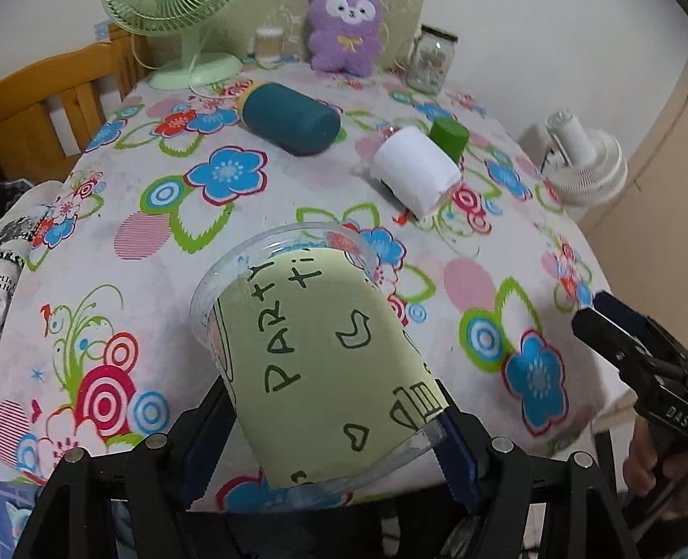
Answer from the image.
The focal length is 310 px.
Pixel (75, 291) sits 18.0 centimetres from the camera.
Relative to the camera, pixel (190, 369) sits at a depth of 17.4 centimetres.
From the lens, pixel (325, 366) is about 7.9 centimetres away.
